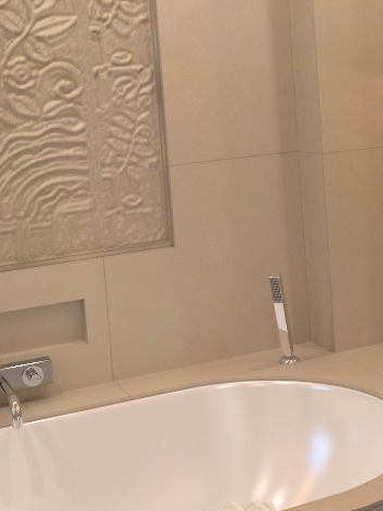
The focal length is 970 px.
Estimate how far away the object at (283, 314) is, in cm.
280.9
